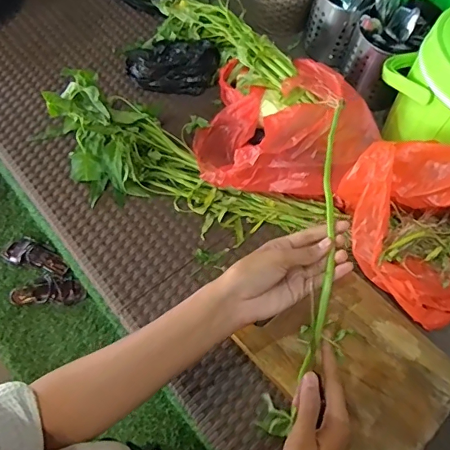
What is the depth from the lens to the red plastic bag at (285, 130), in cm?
70.6
